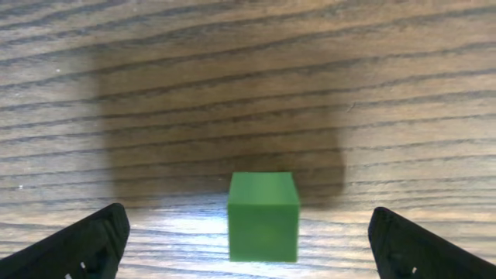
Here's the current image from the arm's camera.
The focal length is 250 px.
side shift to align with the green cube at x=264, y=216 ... right: 5 mm
